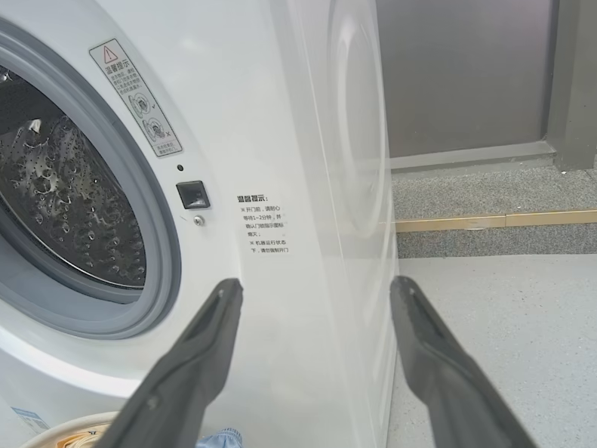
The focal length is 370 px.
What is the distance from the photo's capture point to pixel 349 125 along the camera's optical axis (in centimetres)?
36.8

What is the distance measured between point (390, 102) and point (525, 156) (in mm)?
425

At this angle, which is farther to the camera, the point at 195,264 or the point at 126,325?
the point at 126,325

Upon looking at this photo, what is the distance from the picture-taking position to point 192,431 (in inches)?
2.84

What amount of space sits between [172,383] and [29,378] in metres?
0.61

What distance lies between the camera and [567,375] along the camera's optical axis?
0.60 metres

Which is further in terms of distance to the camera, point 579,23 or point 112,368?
point 579,23

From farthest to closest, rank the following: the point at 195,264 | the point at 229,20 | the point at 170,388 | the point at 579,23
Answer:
the point at 579,23
the point at 195,264
the point at 229,20
the point at 170,388

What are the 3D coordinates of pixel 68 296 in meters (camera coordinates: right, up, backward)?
(-0.297, -0.094, -0.488)

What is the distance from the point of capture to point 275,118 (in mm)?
235

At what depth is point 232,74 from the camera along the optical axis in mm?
229

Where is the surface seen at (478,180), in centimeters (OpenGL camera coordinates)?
(50.9, 12.2, -103.6)

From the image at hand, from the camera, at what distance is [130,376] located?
1.572 ft

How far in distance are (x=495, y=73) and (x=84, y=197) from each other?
106.9 centimetres

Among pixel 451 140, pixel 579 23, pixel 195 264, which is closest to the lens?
pixel 195 264

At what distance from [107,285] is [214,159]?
1.126ft

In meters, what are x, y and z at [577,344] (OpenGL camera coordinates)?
(0.512, -0.220, -0.645)

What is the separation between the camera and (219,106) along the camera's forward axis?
0.24 metres

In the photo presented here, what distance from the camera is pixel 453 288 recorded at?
85.0 cm

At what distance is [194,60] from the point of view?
23.3 cm

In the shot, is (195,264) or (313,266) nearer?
(313,266)

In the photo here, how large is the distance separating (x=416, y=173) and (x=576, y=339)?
25.40 inches
